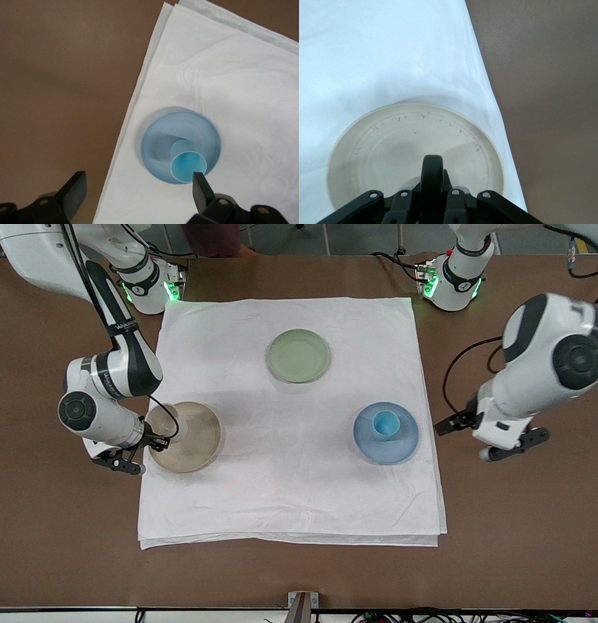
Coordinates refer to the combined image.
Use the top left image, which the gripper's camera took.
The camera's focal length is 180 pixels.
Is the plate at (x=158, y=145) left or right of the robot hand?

right

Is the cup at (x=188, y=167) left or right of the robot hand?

right

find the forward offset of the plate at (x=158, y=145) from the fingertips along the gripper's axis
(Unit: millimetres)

293

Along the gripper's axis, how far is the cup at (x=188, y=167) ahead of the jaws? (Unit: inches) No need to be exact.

10

